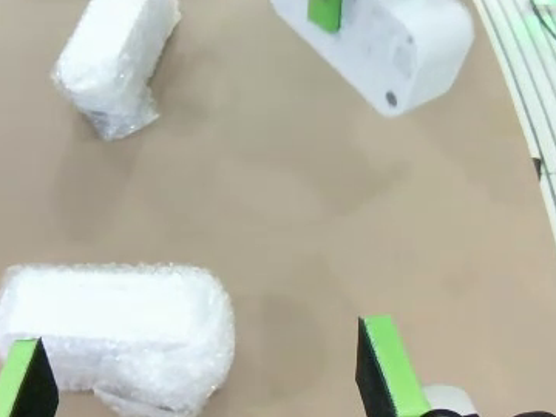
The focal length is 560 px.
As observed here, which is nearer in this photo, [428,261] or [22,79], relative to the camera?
[428,261]

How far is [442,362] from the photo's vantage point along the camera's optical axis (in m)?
0.41

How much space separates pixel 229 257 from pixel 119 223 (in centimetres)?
9.3

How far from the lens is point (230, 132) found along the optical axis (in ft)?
1.60

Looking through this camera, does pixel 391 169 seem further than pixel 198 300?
Yes

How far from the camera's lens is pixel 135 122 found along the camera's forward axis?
47.3cm

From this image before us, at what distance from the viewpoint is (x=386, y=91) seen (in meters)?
0.31

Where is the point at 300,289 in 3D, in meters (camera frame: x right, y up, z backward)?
(0.018, -0.062, -0.427)

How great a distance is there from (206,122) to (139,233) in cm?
11.9

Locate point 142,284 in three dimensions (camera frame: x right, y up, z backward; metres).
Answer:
(-0.083, -0.048, -0.339)

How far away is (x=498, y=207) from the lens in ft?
1.55

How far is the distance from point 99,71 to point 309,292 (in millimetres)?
235

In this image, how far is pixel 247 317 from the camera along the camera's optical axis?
413 millimetres

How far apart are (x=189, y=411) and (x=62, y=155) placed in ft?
0.83

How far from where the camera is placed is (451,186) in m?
0.48

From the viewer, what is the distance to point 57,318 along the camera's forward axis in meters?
0.32

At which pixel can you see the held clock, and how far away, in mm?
[386,37], 294 mm

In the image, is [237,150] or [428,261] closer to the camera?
[428,261]
